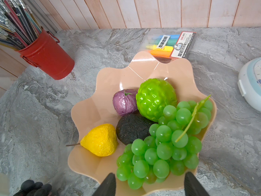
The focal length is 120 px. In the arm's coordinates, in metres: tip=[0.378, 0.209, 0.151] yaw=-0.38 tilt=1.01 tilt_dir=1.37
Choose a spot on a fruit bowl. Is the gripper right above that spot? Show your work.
Fruit bowl: pixel (95, 107)
Going straight down, the gripper lands at: (160, 180)
Gap right in the image ~ -0.141 m
Gap up in the image ~ 0.132 m
Image right, in the arm's axes = (cos(yaw), sin(yaw)) = (cos(-0.38), sin(-0.38)) = (0.929, -0.371)
Image up, in the arm's axes = (-sin(yaw), cos(yaw)) = (0.371, 0.929)
Move = gap right * image right + gap up * image up = -0.141 * (0.929, -0.371) + 0.132 * (0.371, 0.929) = (-0.082, 0.175) m
Goal = tip + move = (0.378, 0.209) + (-0.082, 0.175) = (0.296, 0.384) m
Distance to move = sqrt((-0.082)**2 + 0.175**2) = 0.193 m
Lined up (within 0.02 m)? 0.193 >= 0.02, so no
